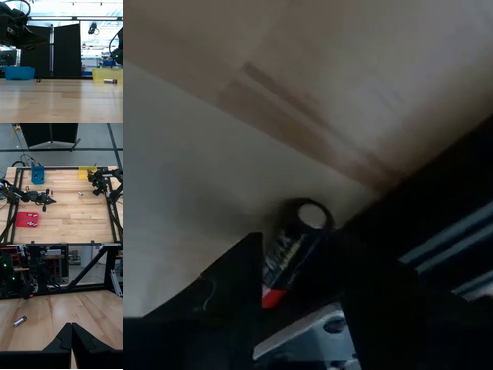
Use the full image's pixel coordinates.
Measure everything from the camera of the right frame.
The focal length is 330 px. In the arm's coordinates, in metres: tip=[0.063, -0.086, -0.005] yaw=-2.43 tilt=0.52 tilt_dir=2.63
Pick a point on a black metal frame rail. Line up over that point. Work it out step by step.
Black metal frame rail: pixel (488, 205)
Where the gripper would land: (297, 243)
Gap right in the picture: about 0.058 m
Gap up in the picture: about 0.015 m
Picture right, in the arm's axes = (cos(yaw), sin(yaw)) = (cos(-2.43), sin(-2.43)) = (-0.757, -0.653)
Picture up, in the arm's axes = (-sin(yaw), cos(yaw)) = (0.653, -0.757)
Move = gap right * picture right + gap up * picture up = 0.058 * (-0.757, -0.653) + 0.015 * (0.653, -0.757) = (-0.034, -0.049) m
Goal = tip + move = (0.063, -0.086) + (-0.034, -0.049) = (0.029, -0.135) m
Length of the move = sqrt((-0.034)^2 + (-0.049)^2) = 0.060 m
Lined up before the move (within 0.02 m)? 0.060 >= 0.02, so no
